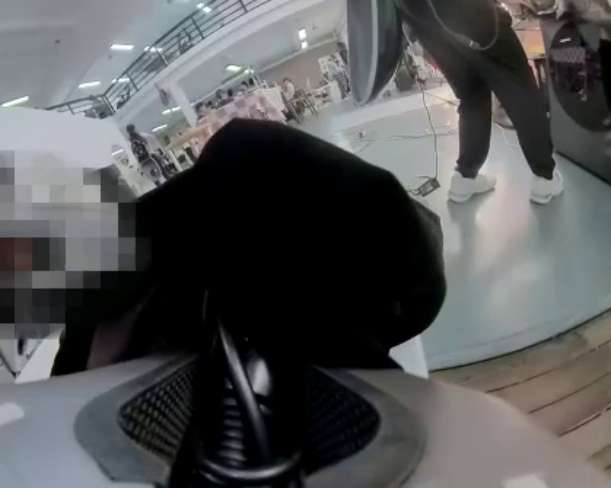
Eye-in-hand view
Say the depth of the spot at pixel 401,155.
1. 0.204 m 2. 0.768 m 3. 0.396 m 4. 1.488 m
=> 4.
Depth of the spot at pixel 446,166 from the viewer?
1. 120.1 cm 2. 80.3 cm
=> 1.
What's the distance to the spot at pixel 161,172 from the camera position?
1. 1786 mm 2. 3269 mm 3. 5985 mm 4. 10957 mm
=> 2.
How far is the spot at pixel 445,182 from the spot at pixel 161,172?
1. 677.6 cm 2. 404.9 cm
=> 2.
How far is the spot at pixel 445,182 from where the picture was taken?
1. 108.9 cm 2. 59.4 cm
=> 1.
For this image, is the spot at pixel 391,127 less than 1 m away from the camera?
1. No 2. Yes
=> 1.
